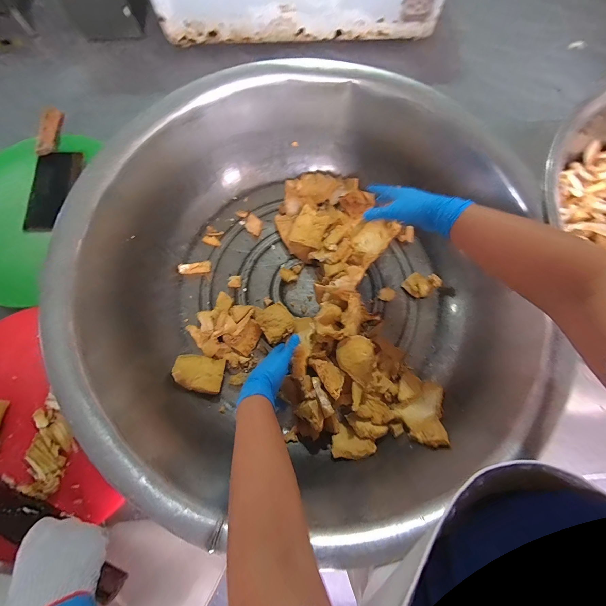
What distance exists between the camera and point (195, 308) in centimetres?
56.0

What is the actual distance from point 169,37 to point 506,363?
2591 mm

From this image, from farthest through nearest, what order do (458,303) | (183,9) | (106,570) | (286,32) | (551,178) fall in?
(286,32), (183,9), (458,303), (551,178), (106,570)

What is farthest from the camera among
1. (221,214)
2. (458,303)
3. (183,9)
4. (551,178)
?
(183,9)

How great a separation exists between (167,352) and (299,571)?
0.383 metres

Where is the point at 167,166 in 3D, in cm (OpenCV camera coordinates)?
(-25.1, -25.3, 50.5)

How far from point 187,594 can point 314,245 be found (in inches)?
26.55

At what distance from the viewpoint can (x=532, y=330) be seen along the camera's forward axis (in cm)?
41.1

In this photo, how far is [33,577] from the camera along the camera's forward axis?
1.012 ft

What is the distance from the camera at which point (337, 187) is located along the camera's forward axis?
602 mm

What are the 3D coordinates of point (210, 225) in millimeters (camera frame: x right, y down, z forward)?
(-204, -170, 602)

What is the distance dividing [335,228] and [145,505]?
52.6cm

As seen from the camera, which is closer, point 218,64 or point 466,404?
point 466,404

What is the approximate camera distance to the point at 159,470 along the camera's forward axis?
34.3 centimetres

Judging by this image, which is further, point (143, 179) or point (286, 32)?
point (286, 32)

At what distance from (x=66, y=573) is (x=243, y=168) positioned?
680 mm

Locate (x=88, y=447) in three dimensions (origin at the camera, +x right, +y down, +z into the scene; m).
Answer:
(-0.253, 0.170, 0.321)

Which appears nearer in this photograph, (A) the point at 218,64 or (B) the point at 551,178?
(B) the point at 551,178

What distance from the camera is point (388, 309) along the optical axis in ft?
1.881

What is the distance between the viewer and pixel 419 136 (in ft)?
1.723

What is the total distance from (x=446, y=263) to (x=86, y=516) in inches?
32.07

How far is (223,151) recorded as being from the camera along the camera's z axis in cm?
55.6

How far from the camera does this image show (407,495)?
35.8cm
